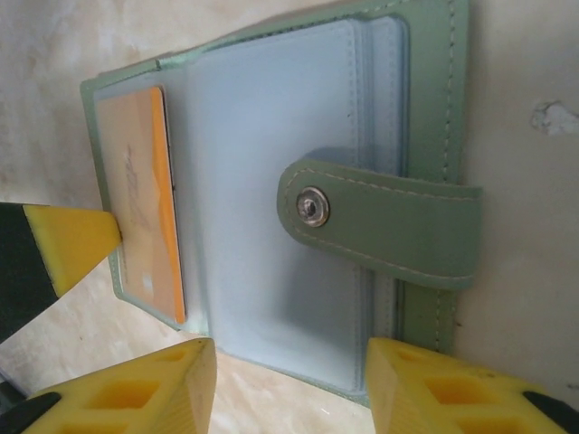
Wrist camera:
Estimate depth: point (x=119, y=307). around 18.8 centimetres
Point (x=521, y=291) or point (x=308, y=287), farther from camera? point (x=308, y=287)
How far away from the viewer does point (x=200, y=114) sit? around 10.9 centimetres
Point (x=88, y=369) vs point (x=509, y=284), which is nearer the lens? point (x=509, y=284)
